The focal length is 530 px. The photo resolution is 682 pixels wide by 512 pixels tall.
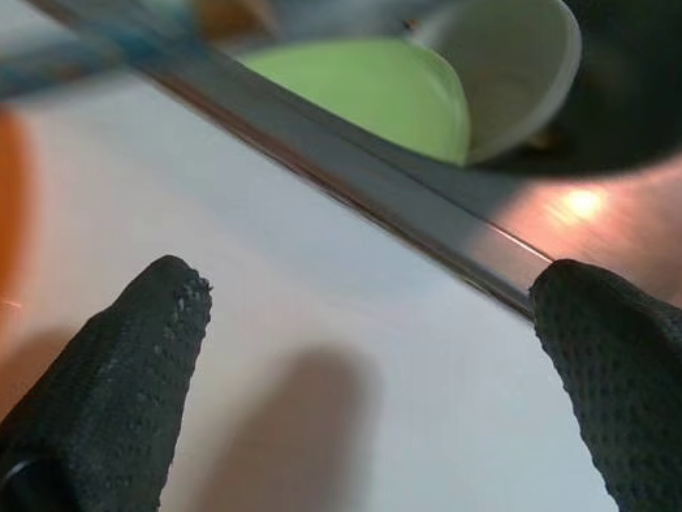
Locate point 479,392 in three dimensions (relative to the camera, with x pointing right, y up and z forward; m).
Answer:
(0.037, -0.037, 0.144)

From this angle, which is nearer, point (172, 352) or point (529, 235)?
point (172, 352)

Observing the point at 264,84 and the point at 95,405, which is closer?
the point at 95,405

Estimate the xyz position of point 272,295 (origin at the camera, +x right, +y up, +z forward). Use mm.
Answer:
(-20, -11, 155)

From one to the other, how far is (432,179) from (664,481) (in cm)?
13.1

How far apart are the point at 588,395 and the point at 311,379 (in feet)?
0.25

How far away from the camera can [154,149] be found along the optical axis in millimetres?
183

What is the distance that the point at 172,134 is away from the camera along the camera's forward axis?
0.618 ft

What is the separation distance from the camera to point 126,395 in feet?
0.22

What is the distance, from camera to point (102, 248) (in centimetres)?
15.8

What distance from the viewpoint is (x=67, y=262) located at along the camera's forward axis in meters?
0.15

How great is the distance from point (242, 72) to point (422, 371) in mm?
138

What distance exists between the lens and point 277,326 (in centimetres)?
14.9

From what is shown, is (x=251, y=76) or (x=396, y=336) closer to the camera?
(x=396, y=336)

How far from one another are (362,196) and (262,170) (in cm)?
3.6

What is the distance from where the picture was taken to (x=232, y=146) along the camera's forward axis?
0.19 m

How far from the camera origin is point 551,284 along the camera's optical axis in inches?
3.87
